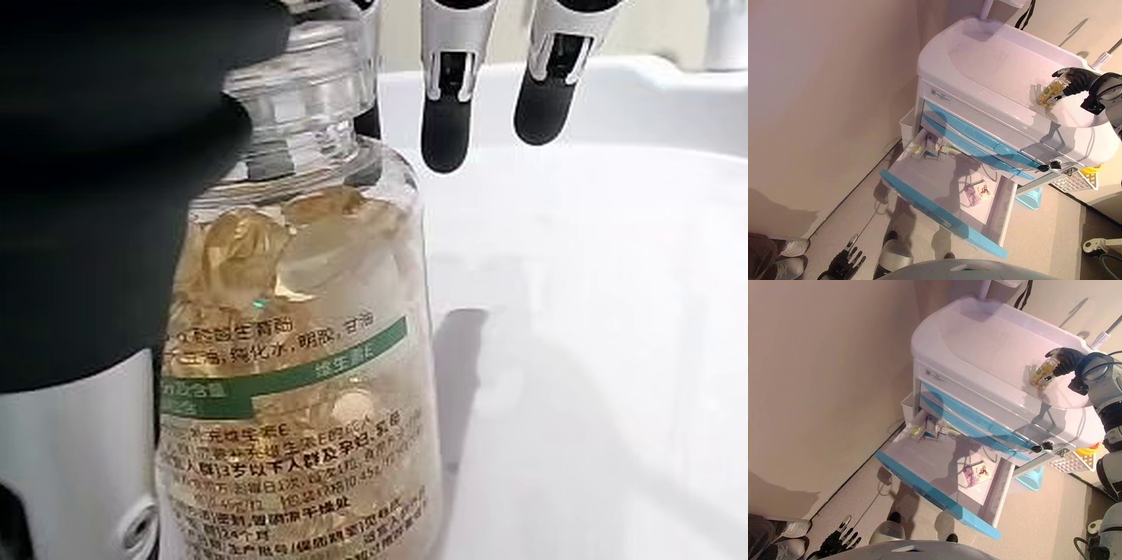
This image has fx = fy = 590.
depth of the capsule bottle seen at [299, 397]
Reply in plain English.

Somewhere near 9.6 centimetres.

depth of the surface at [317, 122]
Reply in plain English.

Somewhere near 9.3 centimetres.

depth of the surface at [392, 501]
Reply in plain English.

Somewhere near 10.3 centimetres.

